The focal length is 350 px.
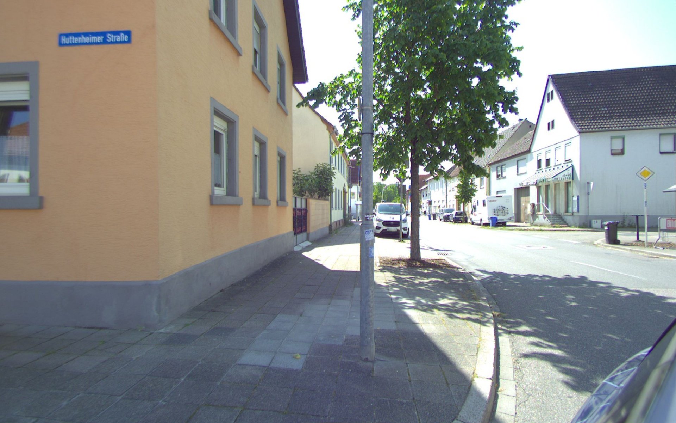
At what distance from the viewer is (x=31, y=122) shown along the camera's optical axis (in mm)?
4082

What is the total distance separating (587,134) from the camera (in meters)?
25.5

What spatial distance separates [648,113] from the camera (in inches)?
989

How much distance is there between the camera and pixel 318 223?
17.8 meters

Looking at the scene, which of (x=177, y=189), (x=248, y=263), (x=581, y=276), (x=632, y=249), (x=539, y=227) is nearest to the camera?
(x=177, y=189)

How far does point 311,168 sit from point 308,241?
7.97 m

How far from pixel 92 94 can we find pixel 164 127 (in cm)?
86

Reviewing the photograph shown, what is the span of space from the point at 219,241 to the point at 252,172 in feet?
7.01

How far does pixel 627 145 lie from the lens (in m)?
24.8

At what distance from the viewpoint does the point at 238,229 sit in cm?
671

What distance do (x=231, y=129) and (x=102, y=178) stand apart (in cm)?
290

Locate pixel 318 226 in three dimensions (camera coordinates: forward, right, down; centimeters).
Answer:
(1778, -77, 94)

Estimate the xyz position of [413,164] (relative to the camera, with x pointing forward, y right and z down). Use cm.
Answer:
(955, 220, -114)

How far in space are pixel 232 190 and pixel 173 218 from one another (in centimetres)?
232

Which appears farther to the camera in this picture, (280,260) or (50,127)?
(280,260)

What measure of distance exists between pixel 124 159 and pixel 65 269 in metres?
1.41

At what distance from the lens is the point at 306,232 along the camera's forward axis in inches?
602

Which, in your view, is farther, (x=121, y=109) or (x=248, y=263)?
(x=248, y=263)

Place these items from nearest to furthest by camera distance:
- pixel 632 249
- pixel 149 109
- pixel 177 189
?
pixel 149 109, pixel 177 189, pixel 632 249

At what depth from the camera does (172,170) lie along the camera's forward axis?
4.38 metres

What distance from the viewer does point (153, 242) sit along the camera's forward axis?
159 inches

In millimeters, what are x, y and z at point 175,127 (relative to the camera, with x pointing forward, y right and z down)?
(4428, -2006, -979)

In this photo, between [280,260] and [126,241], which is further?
[280,260]
